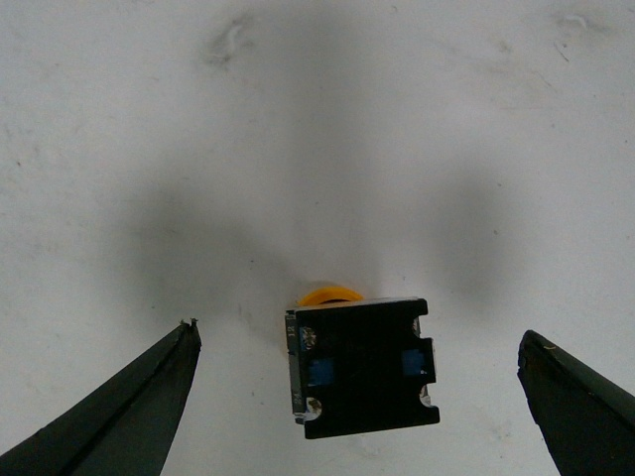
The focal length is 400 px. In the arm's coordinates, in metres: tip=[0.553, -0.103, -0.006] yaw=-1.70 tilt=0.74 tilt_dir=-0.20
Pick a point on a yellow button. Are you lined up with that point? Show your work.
Yellow button: at (330, 295)
Going straight down, the gripper lands at: (349, 327)
Offset right in the picture ~ 0.001 m
Offset up in the picture ~ 0.013 m
Picture right, in the arm's axes = (cos(yaw), sin(yaw)) = (cos(-1.70), sin(-1.70)) = (-0.129, -0.992)
Picture up, in the arm's axes = (-sin(yaw), cos(yaw)) = (0.992, -0.129)
Move = offset right * picture right + offset up * picture up = 0.001 * (-0.129, -0.992) + 0.013 * (0.992, -0.129) = (0.013, -0.003) m
Goal = tip + move = (0.553, -0.103) + (0.013, -0.003) = (0.566, -0.106) m
Length of the move = sqrt(0.013**2 + (-0.003)**2) = 0.013 m
Lined up (within 0.02 m)? 0.013 < 0.02, so yes
